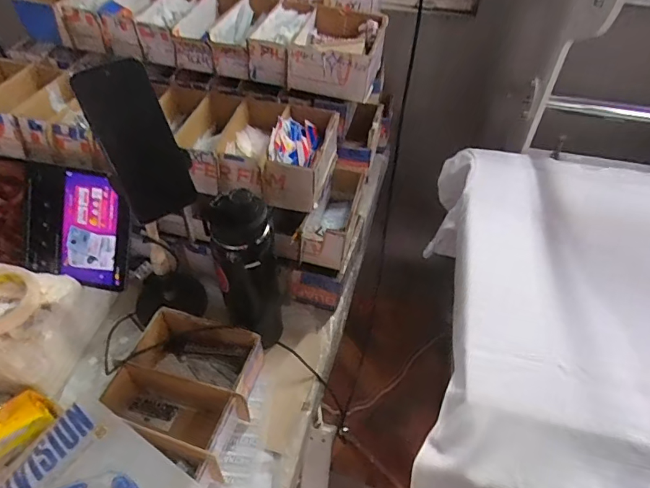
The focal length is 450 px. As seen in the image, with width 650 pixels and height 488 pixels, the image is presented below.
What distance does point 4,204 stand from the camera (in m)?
0.643

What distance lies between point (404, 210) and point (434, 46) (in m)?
0.436

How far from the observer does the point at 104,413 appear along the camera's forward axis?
0.529 metres

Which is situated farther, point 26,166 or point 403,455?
point 403,455

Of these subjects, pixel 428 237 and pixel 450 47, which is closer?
pixel 450 47

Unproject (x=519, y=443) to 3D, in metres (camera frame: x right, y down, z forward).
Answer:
(0.204, 0.210, 0.478)

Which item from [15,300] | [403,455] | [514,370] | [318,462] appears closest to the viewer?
[514,370]

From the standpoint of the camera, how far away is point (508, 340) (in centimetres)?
56.2

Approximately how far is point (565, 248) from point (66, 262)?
28.98 inches

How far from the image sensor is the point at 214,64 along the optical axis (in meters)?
0.755

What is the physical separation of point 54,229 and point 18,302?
0.110 m

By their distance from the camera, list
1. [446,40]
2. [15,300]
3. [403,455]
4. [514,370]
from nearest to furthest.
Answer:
1. [514,370]
2. [15,300]
3. [446,40]
4. [403,455]

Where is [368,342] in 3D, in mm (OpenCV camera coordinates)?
(143, 327, 1513)

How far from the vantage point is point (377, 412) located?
54.26 inches

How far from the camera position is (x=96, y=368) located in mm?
672

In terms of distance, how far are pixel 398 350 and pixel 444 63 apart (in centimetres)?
90.3

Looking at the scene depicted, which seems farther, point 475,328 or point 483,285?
point 483,285

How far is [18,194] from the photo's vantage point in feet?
2.094

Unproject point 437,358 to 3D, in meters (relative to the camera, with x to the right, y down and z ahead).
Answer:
(0.370, 0.374, 1.487)

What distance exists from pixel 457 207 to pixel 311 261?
0.909 ft

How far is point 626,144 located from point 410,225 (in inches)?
22.17

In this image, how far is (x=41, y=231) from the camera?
645mm

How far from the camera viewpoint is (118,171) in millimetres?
506
